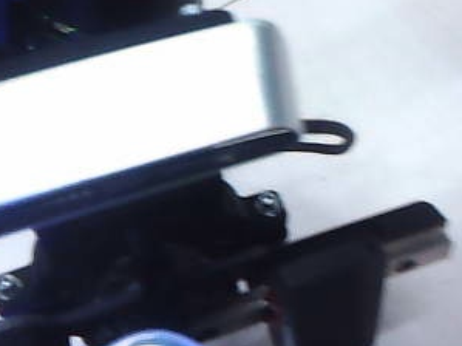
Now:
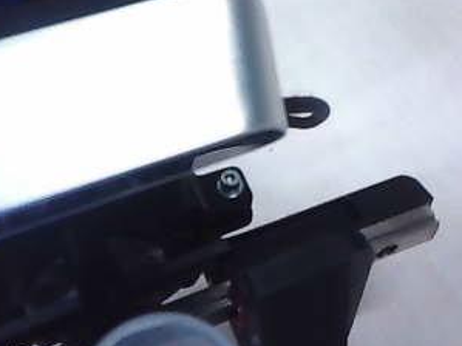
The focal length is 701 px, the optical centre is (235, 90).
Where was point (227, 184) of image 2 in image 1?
[264, 203]
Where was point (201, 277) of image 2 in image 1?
[243, 283]
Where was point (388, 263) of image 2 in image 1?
[432, 277]
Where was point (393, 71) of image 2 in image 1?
[434, 97]
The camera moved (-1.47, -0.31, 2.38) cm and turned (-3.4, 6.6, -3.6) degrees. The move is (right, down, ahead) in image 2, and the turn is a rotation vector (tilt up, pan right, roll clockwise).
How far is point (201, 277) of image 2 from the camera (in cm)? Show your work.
Same point in image 1: (243, 283)
Lens distortion: small
Corrected for the turn = (243, 283) rotated by (3.4, -6.6, 3.6) degrees = (152, 238)
Shift in x = 152 - 201 = -49 px
Pixels from centre = 152 - 235 = -83 px
Depth = (focal length * move right - pixels from centre * move ahead) / shift = (701 * (-1.47) - (-83) * 2.38) / (-49) = (-1030.47 - (-197.54)) / (-49) = -832.93 / (-49) = 17.0 cm
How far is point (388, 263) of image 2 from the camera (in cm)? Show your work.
Same point in image 1: (432, 277)
Lens distortion: small
Corrected for the turn = (432, 277) rotated by (3.4, -6.6, 3.6) degrees = (335, 238)
Shift in x = 335 - 388 = -53 px
Pixels from centre = 335 - 235 = 100 px
Depth = (focal length * move right - pixels from centre * move ahead) / shift = (701 * (-1.47) - 100 * 2.38) / (-53) = (-1030.47 - 238) / (-53) = -1268.47 / (-53) = 23.9 cm
